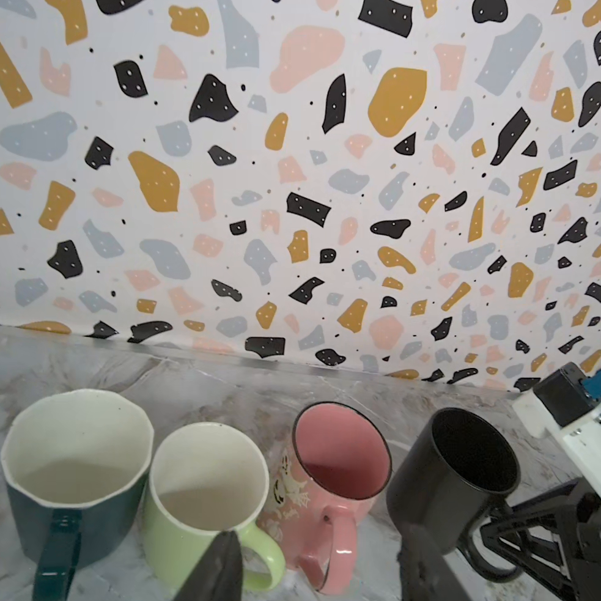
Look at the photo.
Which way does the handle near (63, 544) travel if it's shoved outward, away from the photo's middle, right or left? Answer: left
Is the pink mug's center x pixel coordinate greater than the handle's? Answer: yes
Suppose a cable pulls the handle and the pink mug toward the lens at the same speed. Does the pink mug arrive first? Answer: no
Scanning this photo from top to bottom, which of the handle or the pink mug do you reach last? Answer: the handle
